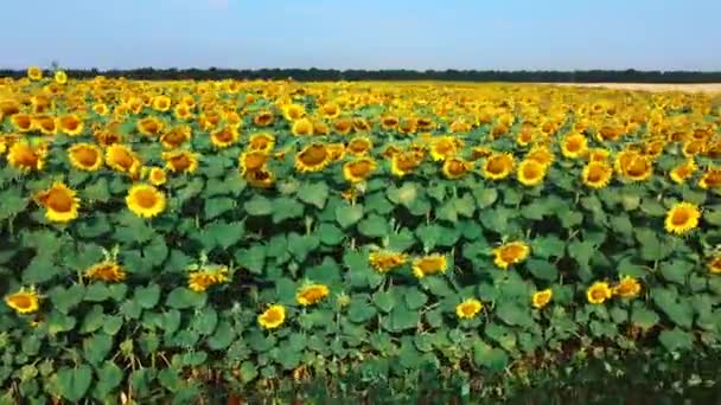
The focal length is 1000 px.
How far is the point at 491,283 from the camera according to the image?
447 centimetres

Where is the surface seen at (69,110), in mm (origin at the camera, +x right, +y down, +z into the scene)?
(-1901, -600, 6551)

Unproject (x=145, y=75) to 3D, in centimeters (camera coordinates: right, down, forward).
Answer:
(-709, -420, 3306)

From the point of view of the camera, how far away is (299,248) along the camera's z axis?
4.26 metres

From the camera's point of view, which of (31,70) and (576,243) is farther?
(31,70)

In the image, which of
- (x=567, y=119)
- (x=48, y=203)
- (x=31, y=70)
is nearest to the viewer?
(x=48, y=203)

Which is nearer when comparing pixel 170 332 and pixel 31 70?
pixel 170 332

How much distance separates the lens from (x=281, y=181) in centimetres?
439

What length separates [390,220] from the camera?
445cm

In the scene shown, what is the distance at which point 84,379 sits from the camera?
4.10 meters

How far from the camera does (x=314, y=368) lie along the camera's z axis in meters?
4.41

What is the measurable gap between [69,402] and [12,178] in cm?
99

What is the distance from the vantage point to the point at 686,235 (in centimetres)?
473

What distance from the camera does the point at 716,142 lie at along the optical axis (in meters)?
5.36

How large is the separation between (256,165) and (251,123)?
1645 mm

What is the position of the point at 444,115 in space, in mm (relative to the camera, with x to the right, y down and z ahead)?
(609, -635, 7305)

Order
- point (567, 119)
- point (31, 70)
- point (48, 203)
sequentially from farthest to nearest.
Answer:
1. point (31, 70)
2. point (567, 119)
3. point (48, 203)

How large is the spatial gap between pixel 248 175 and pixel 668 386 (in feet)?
6.45

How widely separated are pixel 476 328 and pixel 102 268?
5.46 ft

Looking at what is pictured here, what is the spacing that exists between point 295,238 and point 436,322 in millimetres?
730

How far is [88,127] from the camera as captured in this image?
550 centimetres

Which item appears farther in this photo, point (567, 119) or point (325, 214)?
point (567, 119)

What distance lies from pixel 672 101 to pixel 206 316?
377 inches
